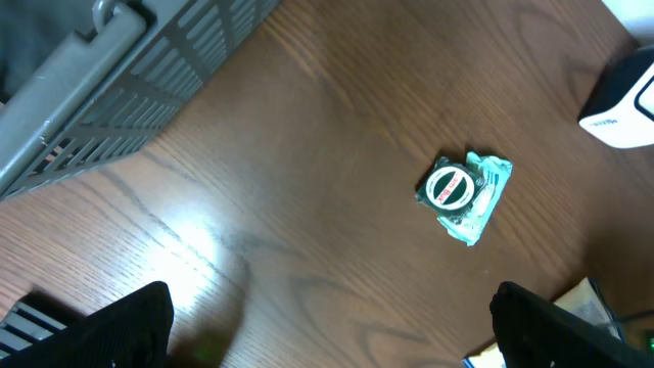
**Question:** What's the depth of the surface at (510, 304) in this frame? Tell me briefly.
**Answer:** 3.3 inches.

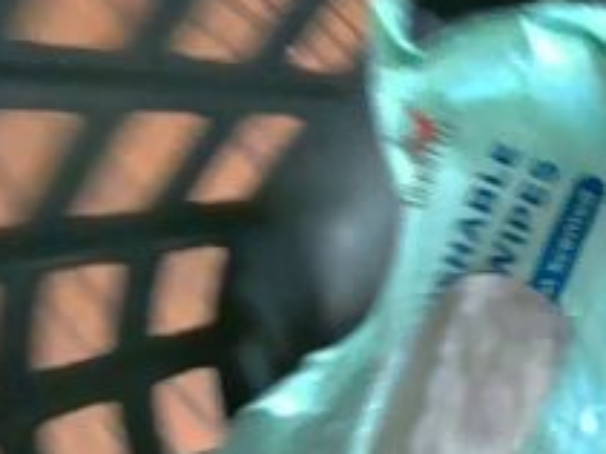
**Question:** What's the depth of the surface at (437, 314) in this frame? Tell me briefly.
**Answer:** 5.2 inches.

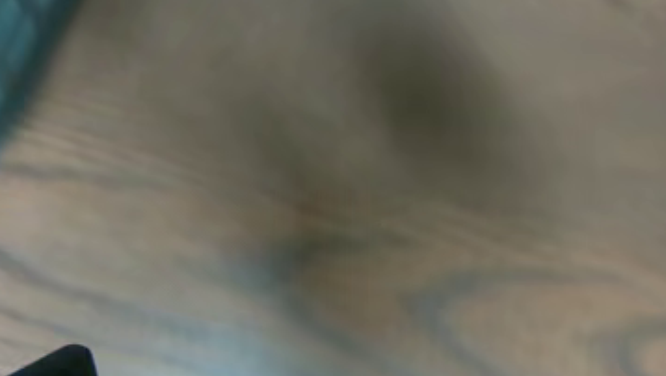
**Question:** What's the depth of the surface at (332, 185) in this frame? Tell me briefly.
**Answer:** 13.6 inches.

